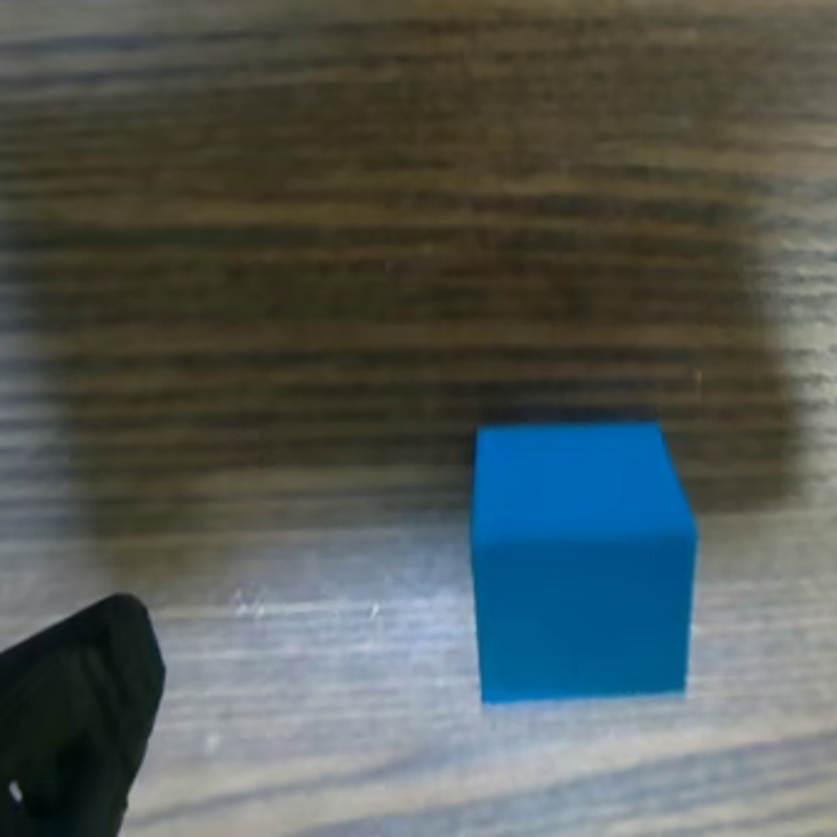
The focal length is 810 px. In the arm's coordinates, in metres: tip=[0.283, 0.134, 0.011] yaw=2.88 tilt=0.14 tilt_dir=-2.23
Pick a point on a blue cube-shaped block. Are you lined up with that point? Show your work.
Blue cube-shaped block: pixel (583, 527)
Spot straight below the gripper: (542, 649)
Gap right in the image ~ 0.004 m
Gap up in the image ~ 0.019 m
Image right, in the arm's axes = (cos(yaw), sin(yaw)) = (cos(2.88), sin(2.88)) = (-0.966, 0.259)
Image up, in the arm's axes = (-sin(yaw), cos(yaw)) = (-0.259, -0.966)
Move = gap right * image right + gap up * image up = 0.004 * (-0.966, 0.259) + 0.019 * (-0.259, -0.966) = (-0.009, -0.017) m
Goal = tip + move = (0.283, 0.134) + (-0.009, -0.017) = (0.274, 0.117) m
Length of the move = sqrt((-0.009)**2 + (-0.017)**2) = 0.019 m
Lined up (within 0.02 m)? 0.019 < 0.02, so yes
